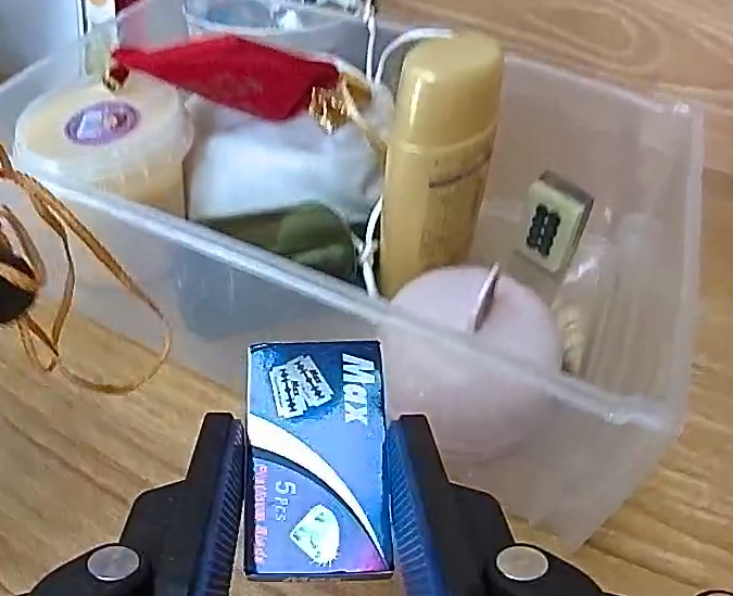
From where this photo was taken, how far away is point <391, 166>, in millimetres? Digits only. 206
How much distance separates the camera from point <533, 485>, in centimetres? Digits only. 18.5
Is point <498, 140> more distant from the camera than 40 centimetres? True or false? False.
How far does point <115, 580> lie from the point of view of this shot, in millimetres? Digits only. 73
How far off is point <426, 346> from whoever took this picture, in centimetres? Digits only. 16.2
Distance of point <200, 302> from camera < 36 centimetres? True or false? True.
